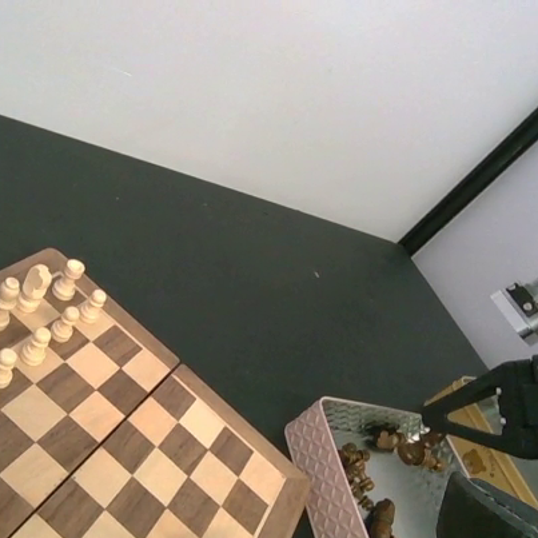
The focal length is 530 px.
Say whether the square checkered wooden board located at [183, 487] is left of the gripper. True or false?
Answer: true
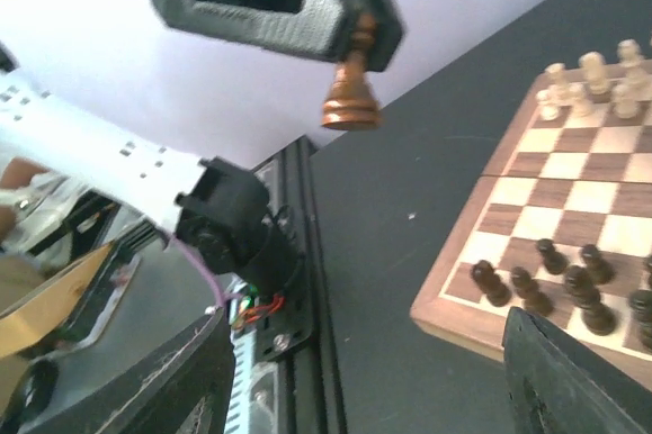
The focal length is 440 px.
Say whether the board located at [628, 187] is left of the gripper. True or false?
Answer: false
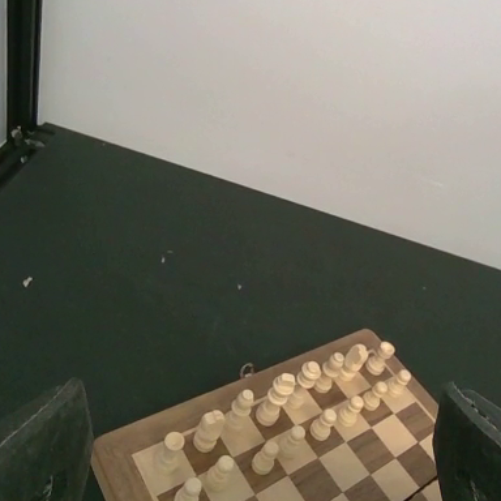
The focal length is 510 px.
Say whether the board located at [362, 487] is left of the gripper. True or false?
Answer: false
